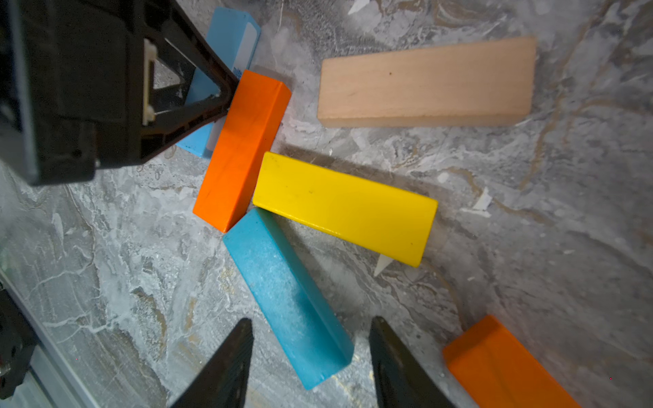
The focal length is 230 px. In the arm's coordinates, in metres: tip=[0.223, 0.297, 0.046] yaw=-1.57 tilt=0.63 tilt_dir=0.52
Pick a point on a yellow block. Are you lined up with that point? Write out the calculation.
Yellow block: pixel (382, 217)
Where the gripper would land if it went straight down: (334, 305)
Error right in the image ≈ 0.027 m
Error up in the image ≈ 0.044 m
Image right, in the arm's axes = (cos(yaw), sin(yaw)) = (cos(-1.57), sin(-1.57)) = (0.001, -1.000)
Image up, in the arm's axes = (-sin(yaw), cos(yaw)) = (1.000, 0.001)
Move = error right × image right + error up × image up = 0.027 × (0.001, -1.000) + 0.044 × (1.000, 0.001) = (0.044, -0.027) m
Goal = tip + move = (0.223, 0.297) + (0.044, -0.027) = (0.267, 0.270) m
Distance to move = √(0.044² + (-0.027)²) = 0.052 m
Lined up (within 0.02 m)? 0.052 ≥ 0.02, so no
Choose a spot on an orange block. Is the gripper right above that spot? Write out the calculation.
Orange block: pixel (262, 97)
Where the gripper would land if it went straight down: (334, 305)
Error right in the image ≈ -0.039 m
Error up in the image ≈ 0.108 m
Image right, in the arm's axes = (cos(yaw), sin(yaw)) = (cos(-1.57), sin(-1.57)) = (0.001, -1.000)
Image up, in the arm's axes = (-sin(yaw), cos(yaw)) = (1.000, 0.001)
Move = error right × image right + error up × image up = -0.039 × (0.001, -1.000) + 0.108 × (1.000, 0.001) = (0.108, 0.039) m
Goal = tip + move = (0.223, 0.297) + (0.108, 0.039) = (0.331, 0.336) m
Distance to move = √(0.108² + 0.039²) = 0.115 m
Lined up (within 0.02 m)? 0.115 ≥ 0.02, so no
